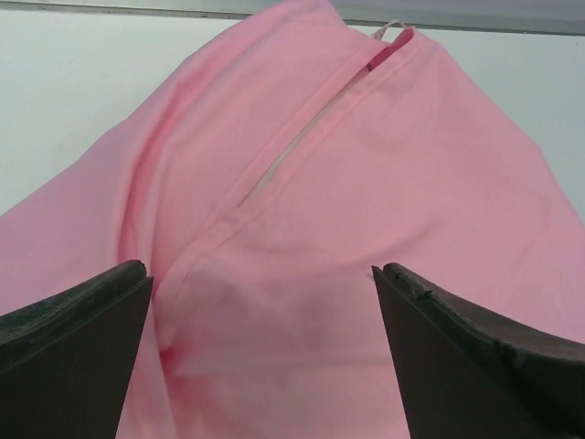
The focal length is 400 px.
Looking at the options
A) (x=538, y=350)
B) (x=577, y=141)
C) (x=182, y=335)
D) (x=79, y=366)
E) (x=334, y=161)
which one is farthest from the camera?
(x=577, y=141)

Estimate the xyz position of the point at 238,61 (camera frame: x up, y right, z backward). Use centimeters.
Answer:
(9.6, -3.3, -24.1)

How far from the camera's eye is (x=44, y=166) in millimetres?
365

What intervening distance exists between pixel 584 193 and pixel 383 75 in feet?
1.53

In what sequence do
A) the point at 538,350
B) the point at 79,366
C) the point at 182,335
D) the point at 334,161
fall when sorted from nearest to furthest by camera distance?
the point at 538,350
the point at 79,366
the point at 182,335
the point at 334,161

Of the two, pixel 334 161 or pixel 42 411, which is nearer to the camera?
pixel 42 411

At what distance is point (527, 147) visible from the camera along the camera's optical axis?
10.45 inches

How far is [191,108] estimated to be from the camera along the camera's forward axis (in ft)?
0.75

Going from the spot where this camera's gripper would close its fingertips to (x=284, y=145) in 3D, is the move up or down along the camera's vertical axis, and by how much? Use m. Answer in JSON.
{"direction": "up", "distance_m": 0.061}

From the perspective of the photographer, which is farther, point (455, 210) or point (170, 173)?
point (455, 210)

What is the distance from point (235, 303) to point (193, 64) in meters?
0.15

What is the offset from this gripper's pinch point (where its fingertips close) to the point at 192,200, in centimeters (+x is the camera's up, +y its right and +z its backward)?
(2.9, -4.4, -6.6)

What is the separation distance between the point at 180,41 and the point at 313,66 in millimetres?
250

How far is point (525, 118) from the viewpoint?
1.811ft

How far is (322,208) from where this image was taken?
0.746 ft

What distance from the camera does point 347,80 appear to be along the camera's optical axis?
24.6 centimetres

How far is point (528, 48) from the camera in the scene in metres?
0.58

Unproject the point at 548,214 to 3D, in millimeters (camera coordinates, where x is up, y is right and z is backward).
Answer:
(3, 167, -263)

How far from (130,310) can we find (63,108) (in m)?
0.34

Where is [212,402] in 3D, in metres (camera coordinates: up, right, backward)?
(-0.101, -0.044, -0.215)

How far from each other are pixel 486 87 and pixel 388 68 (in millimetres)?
369

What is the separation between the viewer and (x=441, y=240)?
243 mm

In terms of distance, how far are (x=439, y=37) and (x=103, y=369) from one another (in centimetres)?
57.4

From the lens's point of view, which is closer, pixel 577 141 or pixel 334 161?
pixel 334 161

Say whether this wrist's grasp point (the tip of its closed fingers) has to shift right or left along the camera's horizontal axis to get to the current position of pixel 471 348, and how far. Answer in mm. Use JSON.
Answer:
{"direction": "right", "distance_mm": 46}

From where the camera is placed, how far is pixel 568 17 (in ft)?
2.07

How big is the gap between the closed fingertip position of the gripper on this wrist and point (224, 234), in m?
0.07
